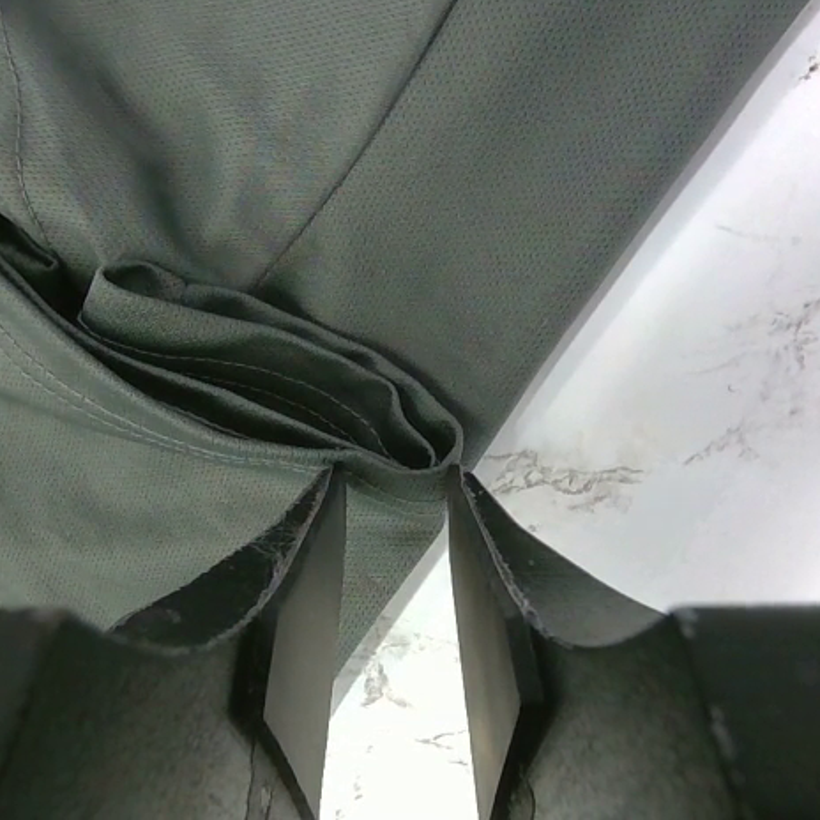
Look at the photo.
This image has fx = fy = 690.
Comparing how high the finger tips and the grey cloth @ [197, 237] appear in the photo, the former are lower.
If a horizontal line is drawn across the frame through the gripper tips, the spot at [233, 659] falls below it.
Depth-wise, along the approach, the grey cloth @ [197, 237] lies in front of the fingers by 49 mm.
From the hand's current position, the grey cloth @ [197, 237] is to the left.
